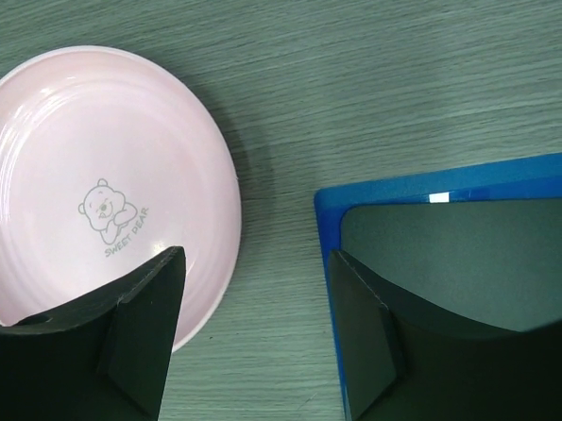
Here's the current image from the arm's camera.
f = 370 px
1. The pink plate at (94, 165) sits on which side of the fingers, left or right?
Left.
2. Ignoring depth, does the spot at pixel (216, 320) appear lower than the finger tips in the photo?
Yes.
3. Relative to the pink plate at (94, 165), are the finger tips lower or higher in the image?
Lower.
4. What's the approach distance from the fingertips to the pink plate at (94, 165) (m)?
Approximately 0.099 meters.
